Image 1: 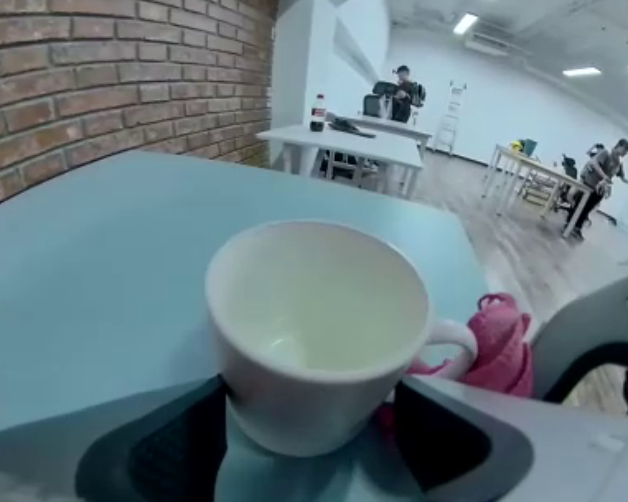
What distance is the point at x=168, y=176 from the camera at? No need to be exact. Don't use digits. four hundred four millimetres
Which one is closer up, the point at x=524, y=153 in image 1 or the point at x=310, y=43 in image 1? the point at x=310, y=43 in image 1
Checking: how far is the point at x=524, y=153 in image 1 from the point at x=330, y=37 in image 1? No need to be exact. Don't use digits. three thousand forty-four millimetres
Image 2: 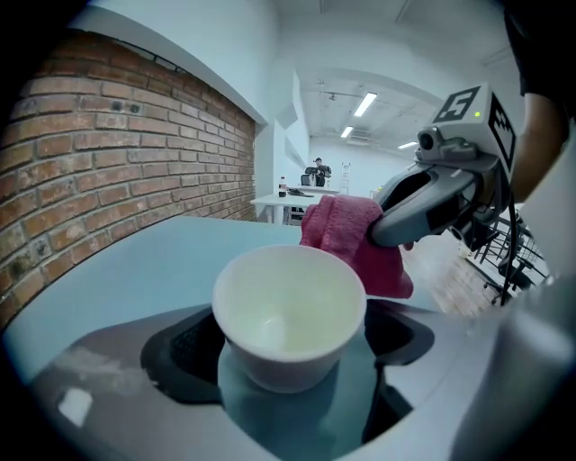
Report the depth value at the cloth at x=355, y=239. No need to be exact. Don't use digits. one hundred eleven millimetres
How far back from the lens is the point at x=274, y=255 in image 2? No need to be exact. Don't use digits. ninety-five millimetres
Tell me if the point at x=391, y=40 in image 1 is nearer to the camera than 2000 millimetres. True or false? false
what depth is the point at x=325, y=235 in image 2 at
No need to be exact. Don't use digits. one hundred ten millimetres
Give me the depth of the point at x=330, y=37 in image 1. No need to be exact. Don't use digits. one thousand one hundred sixty-one millimetres
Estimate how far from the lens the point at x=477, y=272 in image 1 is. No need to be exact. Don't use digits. two hundred seventy-seven millimetres
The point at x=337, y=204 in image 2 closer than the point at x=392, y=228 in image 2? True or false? false
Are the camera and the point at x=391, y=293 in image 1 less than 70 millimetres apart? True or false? false
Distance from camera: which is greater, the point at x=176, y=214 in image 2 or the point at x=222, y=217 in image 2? the point at x=222, y=217 in image 2
